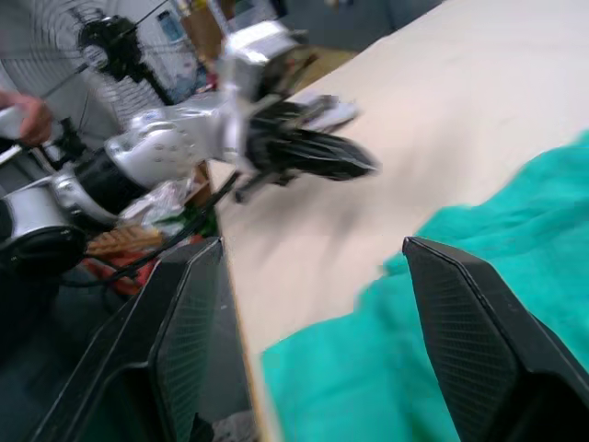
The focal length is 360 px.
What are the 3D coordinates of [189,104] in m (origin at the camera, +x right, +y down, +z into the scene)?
(-0.095, -0.102, 0.320)

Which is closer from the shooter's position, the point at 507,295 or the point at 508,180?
the point at 507,295

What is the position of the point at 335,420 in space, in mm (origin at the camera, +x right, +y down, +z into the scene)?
(19, 97, 172)

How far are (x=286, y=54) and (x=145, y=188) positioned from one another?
0.565 ft

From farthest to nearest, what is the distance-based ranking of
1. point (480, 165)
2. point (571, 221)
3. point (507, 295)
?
point (480, 165), point (571, 221), point (507, 295)

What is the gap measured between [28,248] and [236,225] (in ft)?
0.609

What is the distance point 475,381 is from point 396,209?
0.227 m

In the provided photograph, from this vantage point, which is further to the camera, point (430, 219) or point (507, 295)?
point (430, 219)

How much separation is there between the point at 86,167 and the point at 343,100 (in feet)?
1.165

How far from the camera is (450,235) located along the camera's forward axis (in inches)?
8.85

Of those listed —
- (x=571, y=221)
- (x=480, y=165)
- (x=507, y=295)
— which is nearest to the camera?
(x=507, y=295)

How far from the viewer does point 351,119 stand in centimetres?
46.1

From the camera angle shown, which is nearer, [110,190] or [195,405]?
[195,405]

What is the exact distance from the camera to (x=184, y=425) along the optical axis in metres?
0.065

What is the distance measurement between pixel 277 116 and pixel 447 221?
0.469ft

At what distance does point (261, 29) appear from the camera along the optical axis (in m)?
0.245

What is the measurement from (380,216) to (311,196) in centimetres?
9.2

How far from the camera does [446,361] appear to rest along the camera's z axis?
0.078m

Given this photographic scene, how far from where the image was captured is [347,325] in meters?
0.212

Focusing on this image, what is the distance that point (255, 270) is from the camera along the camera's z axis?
0.323 meters

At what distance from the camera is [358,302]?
0.724 ft

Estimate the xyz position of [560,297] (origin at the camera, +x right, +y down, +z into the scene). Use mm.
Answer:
(123, 37, 165)

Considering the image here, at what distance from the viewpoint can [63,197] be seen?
0.304 meters
